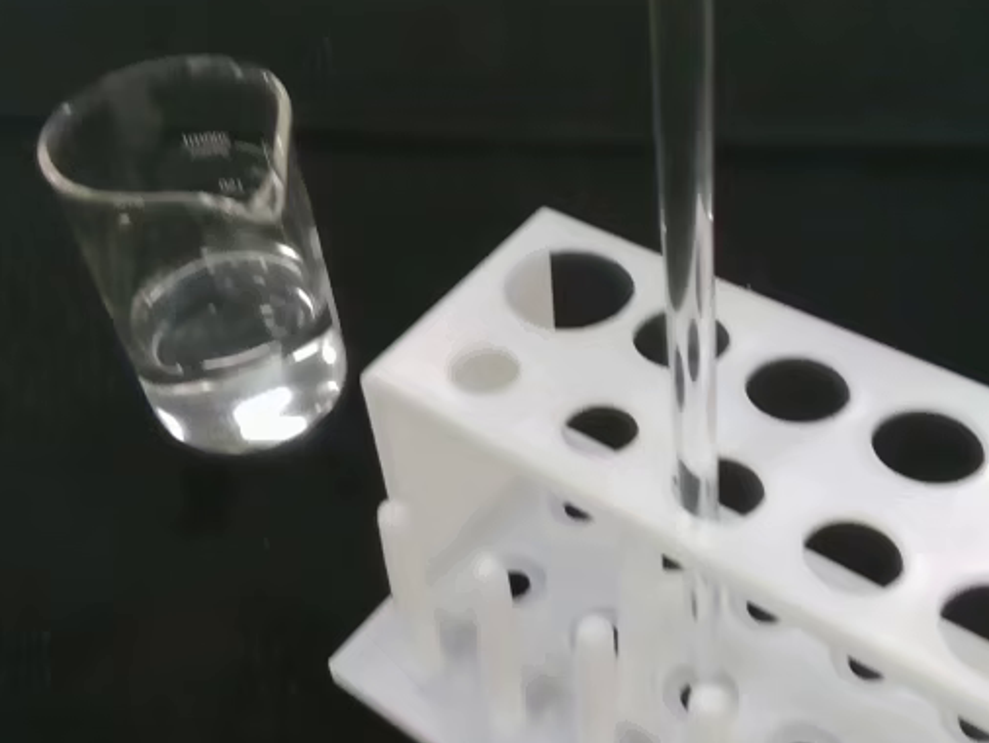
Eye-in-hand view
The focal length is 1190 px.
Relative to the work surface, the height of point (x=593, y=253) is 8.6cm.
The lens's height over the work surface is 27.7cm.
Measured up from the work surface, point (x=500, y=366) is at 8.4cm.
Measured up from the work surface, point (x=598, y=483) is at 8.8cm.
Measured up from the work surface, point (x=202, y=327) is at 5.0cm.
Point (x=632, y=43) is 0.0cm above the work surface.
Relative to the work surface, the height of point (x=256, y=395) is 2.3cm.
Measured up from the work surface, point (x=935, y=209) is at 0.0cm.
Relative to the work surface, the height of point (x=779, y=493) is 8.9cm.
